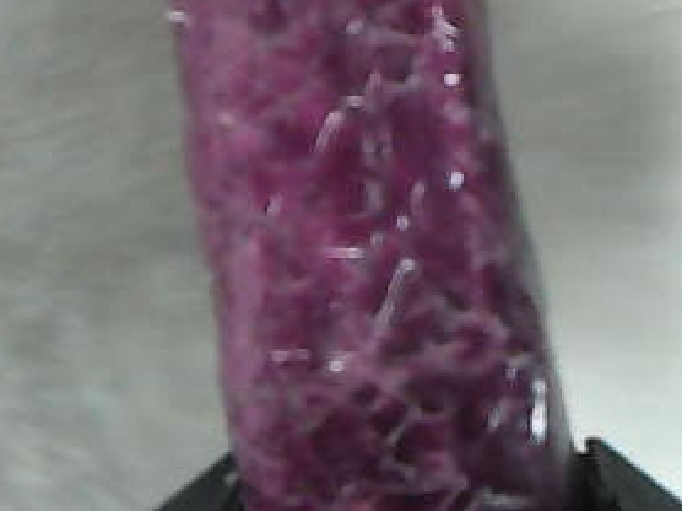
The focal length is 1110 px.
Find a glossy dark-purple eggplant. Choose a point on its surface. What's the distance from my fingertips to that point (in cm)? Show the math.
Where the fingertips would meet: pixel (422, 477), depth ≈ 13.3 cm
Glossy dark-purple eggplant: pixel (379, 327), depth ≈ 10.5 cm
Ahead = object depth - fingertip depth = 10.5 - 13.3 = -2.8 cm
Right of the fingertips ≈ -0.4 cm
Down from the fingertips ≈ -2.0 cm
Straight-line distance = √(ahead² + right² + down²) = √((-2.8)² + (-0.4)² + (-2.0)²) = 3.5 cm
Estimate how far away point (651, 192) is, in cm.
18.2
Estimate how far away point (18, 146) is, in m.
0.170
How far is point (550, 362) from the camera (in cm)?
11.3
